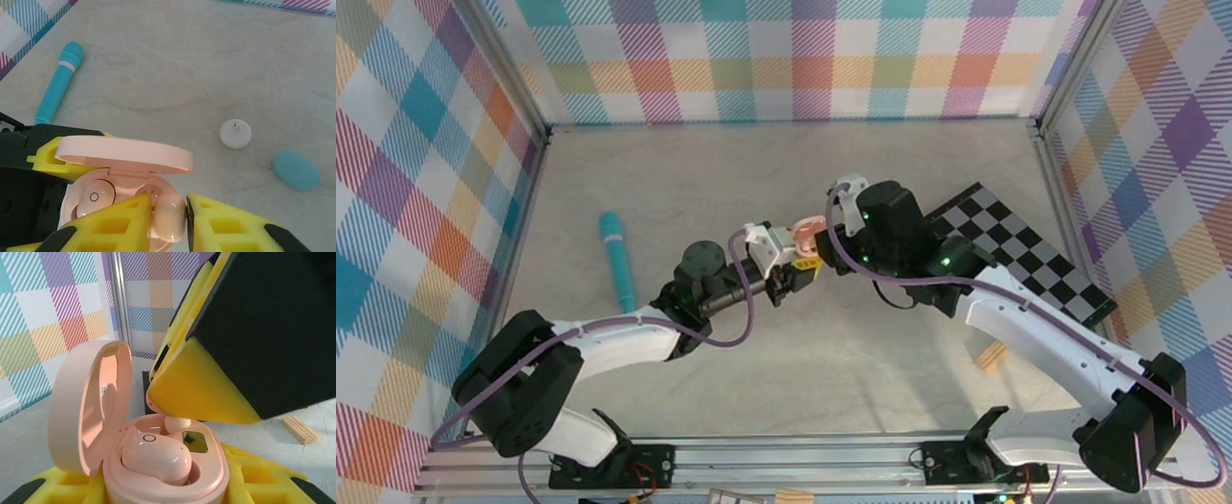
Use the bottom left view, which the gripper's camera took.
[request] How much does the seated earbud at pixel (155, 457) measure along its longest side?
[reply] approximately 2 cm
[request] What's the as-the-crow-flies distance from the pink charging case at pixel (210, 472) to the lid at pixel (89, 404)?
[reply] approximately 4 cm
